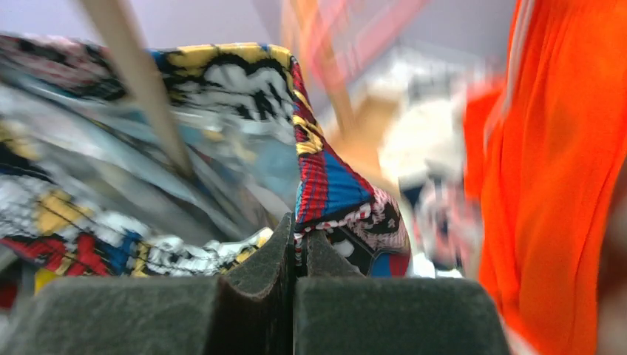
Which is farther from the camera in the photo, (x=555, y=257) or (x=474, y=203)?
(x=474, y=203)

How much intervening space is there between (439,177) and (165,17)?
23.82 inches

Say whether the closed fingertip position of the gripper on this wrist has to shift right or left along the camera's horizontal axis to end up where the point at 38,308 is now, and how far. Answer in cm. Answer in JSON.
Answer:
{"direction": "left", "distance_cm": 2.3}

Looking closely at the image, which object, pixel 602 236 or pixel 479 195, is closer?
pixel 602 236

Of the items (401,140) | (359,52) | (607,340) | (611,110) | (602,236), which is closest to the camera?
(611,110)

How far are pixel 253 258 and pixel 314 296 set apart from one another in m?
0.062

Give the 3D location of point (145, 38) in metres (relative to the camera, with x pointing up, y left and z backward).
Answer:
(0.268, 0.323, -0.602)

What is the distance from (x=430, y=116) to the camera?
2.225 ft

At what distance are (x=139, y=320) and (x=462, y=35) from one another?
0.939 meters

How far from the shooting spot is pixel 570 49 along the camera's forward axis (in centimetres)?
22.5

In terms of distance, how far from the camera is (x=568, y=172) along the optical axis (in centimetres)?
25.4

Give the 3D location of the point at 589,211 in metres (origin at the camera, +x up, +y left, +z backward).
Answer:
(-0.026, -0.223, -0.258)

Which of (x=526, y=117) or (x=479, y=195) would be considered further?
(x=479, y=195)

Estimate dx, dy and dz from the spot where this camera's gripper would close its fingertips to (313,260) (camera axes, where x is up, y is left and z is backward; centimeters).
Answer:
(-0.3, -0.5, 6.1)

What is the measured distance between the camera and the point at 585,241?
27.9cm

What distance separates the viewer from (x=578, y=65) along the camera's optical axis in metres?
0.217

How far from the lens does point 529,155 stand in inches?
13.97

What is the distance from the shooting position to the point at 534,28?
330mm

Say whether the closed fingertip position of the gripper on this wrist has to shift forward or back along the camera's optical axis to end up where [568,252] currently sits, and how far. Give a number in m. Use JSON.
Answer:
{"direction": "forward", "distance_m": 0.149}

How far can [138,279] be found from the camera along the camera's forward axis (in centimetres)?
3.4

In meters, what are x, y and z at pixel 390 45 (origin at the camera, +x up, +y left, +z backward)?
(0.425, -0.237, -1.014)

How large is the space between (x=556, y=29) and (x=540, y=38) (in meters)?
0.089

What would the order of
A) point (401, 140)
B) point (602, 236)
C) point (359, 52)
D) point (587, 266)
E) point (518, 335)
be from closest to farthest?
1. point (602, 236)
2. point (587, 266)
3. point (518, 335)
4. point (401, 140)
5. point (359, 52)

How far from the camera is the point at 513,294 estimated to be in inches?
18.30

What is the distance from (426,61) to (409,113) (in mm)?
283

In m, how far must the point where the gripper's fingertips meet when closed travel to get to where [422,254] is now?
0.504

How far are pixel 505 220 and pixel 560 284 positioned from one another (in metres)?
0.130
